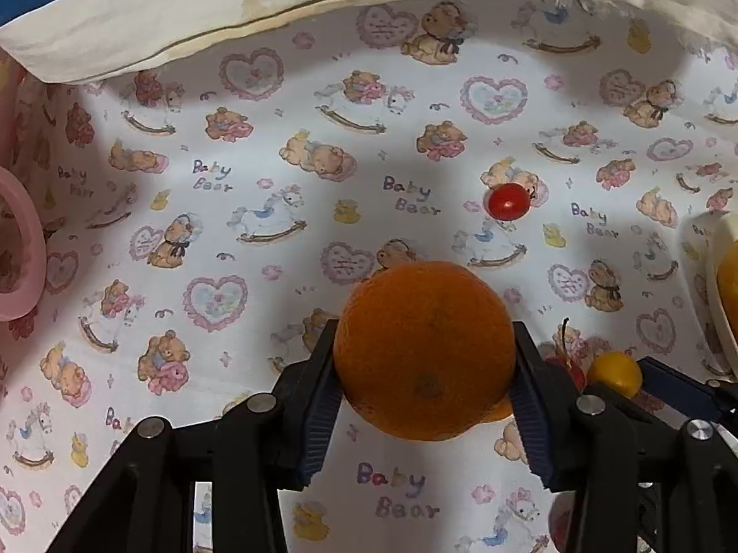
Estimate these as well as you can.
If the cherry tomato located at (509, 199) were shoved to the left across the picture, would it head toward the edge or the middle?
the middle

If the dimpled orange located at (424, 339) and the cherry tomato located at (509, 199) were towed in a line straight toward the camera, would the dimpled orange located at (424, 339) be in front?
yes

